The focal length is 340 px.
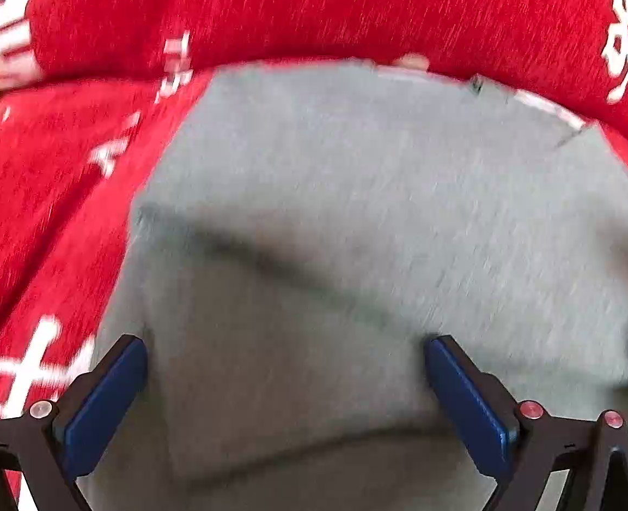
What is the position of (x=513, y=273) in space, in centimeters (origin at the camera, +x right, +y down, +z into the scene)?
(8.4, 0.8, 12.4)

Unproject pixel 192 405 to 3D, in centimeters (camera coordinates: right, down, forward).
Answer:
(-3.7, 4.8, 9.4)

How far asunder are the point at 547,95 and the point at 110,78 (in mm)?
527

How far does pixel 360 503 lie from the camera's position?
8.3 centimetres

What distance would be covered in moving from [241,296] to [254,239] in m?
0.023

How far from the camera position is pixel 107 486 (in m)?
0.077

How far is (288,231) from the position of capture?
4.98 inches

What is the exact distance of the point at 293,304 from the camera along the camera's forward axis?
0.114 m

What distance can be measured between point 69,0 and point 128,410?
367 mm

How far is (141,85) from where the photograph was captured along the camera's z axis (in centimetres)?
29.6

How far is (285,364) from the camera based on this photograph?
0.338 feet

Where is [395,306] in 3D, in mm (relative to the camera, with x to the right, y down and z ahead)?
(28, 18, 112)

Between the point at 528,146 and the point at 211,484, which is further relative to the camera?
the point at 528,146

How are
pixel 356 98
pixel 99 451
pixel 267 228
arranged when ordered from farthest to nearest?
1. pixel 356 98
2. pixel 267 228
3. pixel 99 451

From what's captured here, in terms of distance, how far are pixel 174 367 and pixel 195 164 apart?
0.094 m

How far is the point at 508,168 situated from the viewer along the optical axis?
19.1cm

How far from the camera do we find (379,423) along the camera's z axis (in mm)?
96

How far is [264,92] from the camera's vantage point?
226mm

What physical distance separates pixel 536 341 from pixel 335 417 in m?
0.082

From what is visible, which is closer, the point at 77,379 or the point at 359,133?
the point at 77,379

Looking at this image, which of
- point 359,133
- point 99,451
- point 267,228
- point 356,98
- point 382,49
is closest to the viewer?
point 99,451

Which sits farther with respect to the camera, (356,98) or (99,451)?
(356,98)

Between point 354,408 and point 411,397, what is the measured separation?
0.019m
